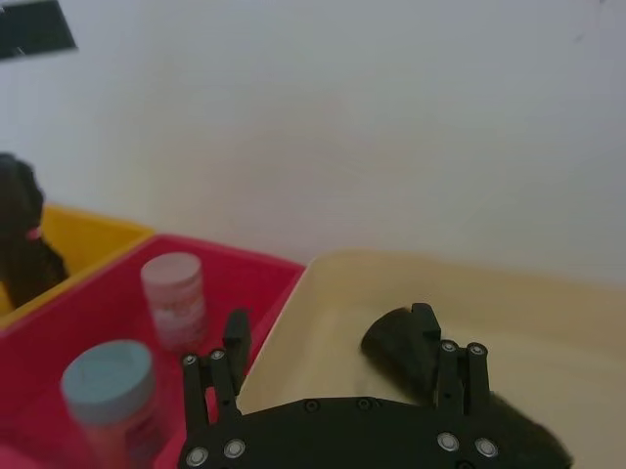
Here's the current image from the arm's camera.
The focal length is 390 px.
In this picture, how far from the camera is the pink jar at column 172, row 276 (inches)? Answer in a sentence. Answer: The pink jar at column 172, row 276 lies at roughly 12.8 in from the camera.
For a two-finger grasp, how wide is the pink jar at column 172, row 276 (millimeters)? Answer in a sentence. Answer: Side to side, the width of the pink jar at column 172, row 276 is about 46 mm.
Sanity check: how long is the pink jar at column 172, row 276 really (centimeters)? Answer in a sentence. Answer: End to end, the pink jar at column 172, row 276 spans about 9.0 cm.
